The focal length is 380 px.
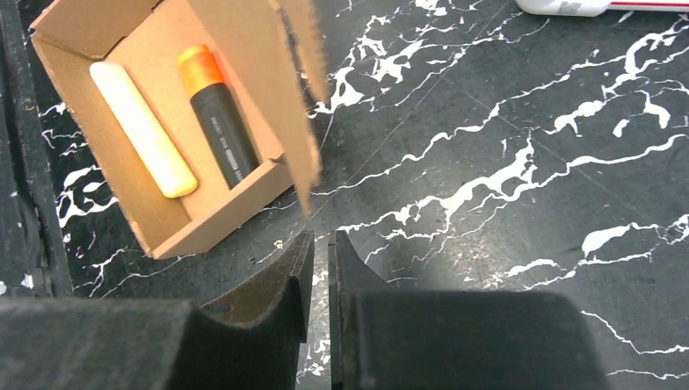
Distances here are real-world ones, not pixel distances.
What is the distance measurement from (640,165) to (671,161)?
0.015 m

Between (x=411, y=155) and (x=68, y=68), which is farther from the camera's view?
(x=68, y=68)

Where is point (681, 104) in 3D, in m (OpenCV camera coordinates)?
(0.187, -0.051, 0.212)

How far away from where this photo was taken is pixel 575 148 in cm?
22.0

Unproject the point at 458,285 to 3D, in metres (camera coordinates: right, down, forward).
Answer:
(0.066, 0.052, 0.221)

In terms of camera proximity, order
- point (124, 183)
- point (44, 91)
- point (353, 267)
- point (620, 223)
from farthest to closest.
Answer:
point (44, 91), point (124, 183), point (620, 223), point (353, 267)

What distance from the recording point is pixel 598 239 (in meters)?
0.210

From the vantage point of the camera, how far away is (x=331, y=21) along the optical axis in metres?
0.266

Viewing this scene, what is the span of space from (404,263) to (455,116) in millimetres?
96

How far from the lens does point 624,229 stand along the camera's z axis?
208 millimetres

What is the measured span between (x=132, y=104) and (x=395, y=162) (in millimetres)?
190

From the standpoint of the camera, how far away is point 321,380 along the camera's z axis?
22.9cm

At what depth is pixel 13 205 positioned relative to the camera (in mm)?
305

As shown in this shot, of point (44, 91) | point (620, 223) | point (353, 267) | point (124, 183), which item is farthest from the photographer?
point (44, 91)

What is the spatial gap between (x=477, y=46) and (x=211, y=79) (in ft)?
0.575

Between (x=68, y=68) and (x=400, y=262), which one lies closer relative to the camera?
(x=400, y=262)

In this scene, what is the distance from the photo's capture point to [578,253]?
211mm

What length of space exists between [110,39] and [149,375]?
0.330 metres

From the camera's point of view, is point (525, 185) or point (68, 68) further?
point (68, 68)

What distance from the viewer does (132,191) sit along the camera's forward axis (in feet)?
0.770

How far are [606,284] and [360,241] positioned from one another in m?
0.137

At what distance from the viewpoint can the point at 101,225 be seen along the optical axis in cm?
27.9

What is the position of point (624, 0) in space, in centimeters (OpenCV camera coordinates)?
(15.3, -10.6, 20.8)
